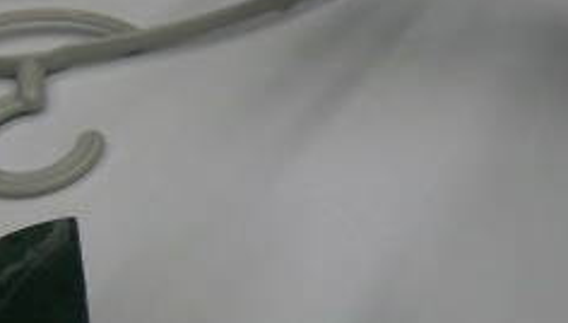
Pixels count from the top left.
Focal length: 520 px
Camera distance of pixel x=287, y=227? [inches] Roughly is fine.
Approximately 9in.
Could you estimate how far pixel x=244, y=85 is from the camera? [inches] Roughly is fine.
Approximately 12in.
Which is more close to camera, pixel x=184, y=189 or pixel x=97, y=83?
Pixel x=184, y=189.
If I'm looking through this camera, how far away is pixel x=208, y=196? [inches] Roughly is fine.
Approximately 9in.
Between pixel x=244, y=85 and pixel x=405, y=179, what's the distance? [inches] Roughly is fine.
Approximately 4in.
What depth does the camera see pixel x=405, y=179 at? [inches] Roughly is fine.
Approximately 10in.
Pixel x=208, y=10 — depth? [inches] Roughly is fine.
Approximately 14in.
